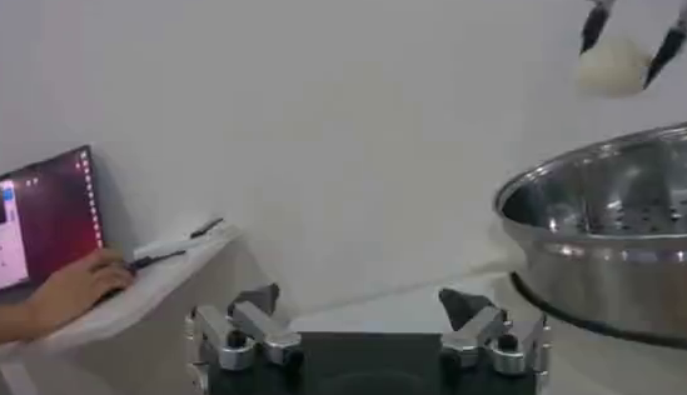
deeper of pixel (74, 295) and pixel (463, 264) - pixel (463, 264)
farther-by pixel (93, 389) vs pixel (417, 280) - 21.9 cm
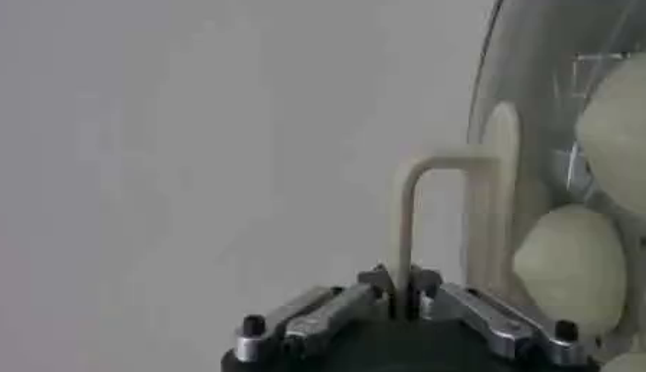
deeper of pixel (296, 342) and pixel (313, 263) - pixel (313, 263)
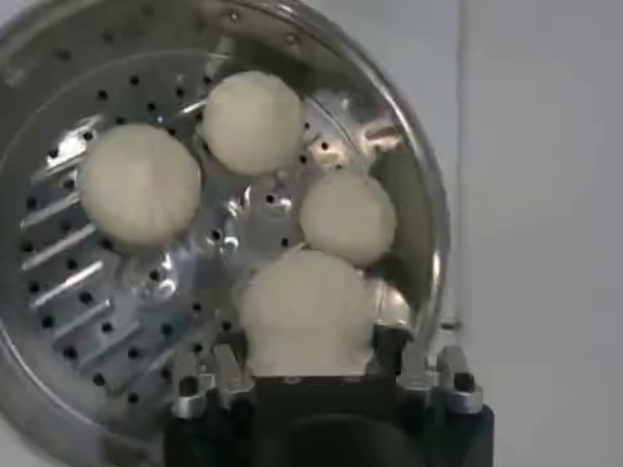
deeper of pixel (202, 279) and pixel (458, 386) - pixel (202, 279)
